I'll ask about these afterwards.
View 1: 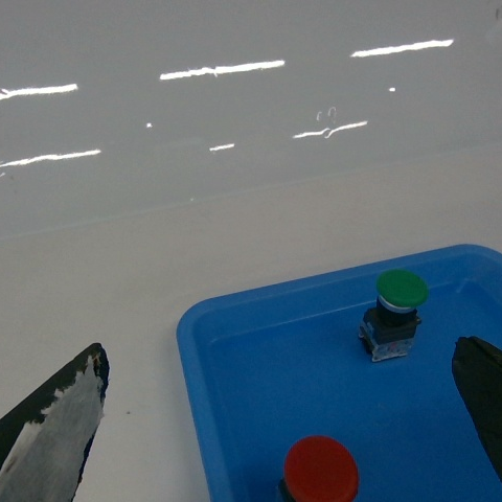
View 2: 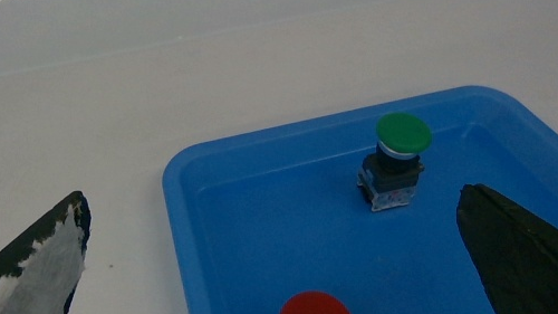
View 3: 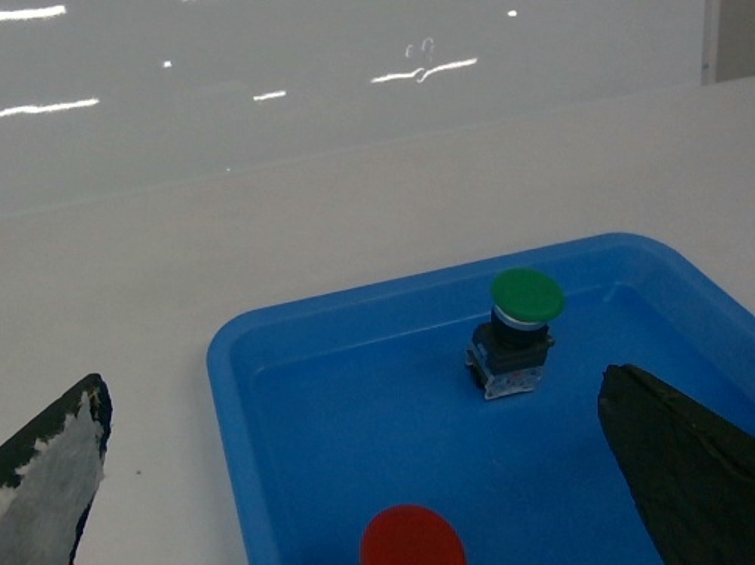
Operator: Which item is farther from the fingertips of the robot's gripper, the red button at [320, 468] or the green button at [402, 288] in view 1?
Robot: the green button
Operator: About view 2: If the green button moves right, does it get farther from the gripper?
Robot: yes
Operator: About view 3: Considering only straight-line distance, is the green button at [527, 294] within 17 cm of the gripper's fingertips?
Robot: no
